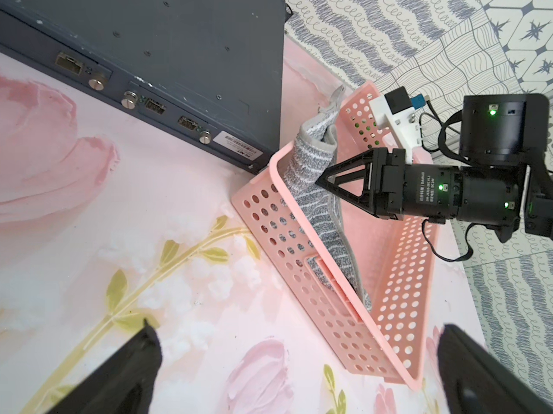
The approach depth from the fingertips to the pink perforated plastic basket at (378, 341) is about 0.111 m.
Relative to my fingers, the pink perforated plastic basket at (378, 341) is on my right.
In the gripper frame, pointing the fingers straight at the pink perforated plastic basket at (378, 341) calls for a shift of 0.071 m right and 0.156 m down.
